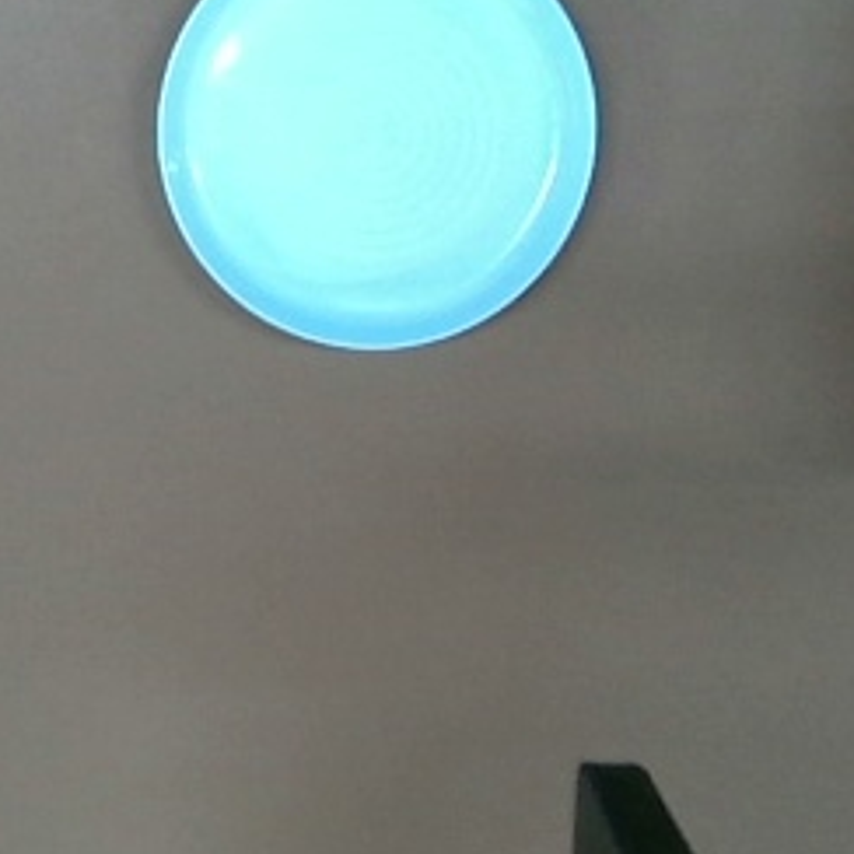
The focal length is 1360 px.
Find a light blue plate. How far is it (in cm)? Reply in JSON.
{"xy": [376, 120], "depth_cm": 58.6}
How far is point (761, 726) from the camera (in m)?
0.63
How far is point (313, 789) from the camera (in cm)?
64.5
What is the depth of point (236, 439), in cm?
62.0
